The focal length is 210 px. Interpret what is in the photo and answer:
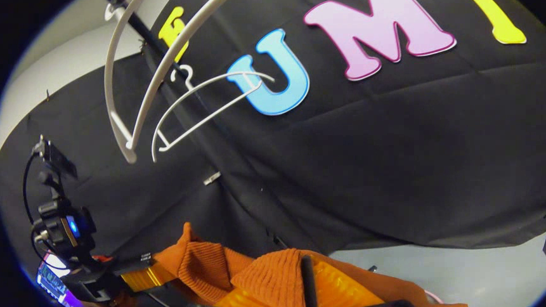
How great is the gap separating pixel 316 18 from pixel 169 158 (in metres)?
0.942

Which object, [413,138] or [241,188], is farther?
[241,188]

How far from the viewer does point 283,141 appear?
0.760 meters

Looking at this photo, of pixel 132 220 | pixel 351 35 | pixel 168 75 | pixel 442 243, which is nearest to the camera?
pixel 351 35

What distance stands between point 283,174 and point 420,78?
2.219 ft

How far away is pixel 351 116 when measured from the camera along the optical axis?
56.3 cm

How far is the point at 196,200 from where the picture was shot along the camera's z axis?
0.974 meters

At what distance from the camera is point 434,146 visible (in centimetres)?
45.1

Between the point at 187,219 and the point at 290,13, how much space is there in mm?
1080

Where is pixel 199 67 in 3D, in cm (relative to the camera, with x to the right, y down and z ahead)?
(-33.6, -43.6, 78.9)

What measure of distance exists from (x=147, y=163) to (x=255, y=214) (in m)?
0.663

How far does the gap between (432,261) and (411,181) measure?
53.6 centimetres

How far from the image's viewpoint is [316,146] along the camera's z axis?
693 millimetres

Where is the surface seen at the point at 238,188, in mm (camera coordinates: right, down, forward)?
(-186, 211, 1058)

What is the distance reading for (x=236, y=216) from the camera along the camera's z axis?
106.6cm

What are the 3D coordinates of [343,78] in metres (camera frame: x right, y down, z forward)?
(0.192, -0.243, 0.513)

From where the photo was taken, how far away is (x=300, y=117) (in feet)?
2.173

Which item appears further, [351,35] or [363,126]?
[363,126]

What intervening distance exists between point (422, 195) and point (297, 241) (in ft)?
2.558

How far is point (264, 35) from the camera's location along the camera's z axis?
56.2 cm

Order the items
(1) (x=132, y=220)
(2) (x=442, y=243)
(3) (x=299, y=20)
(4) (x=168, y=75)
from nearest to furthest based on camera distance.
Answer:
(3) (x=299, y=20)
(2) (x=442, y=243)
(1) (x=132, y=220)
(4) (x=168, y=75)

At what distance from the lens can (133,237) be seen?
2.420ft

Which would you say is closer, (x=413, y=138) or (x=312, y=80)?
(x=413, y=138)
